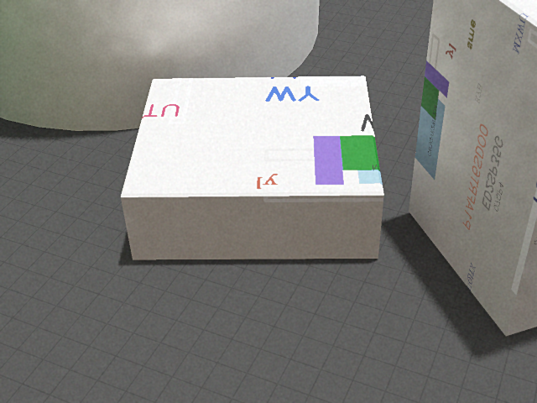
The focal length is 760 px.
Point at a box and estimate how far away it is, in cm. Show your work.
Position in the image: (255, 170)
Edges: (128, 169), (378, 167)
Span in the image = sqrt((378 - 128)**2 + (169 - 167)**2) = 250 px
Physical span ~ 8.3 cm
Distance = focal length * physical span / span in the image = 760 * 8.3 / 250 = 25.2 cm
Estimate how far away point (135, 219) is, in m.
0.25
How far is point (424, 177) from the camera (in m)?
0.26
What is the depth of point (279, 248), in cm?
25.5
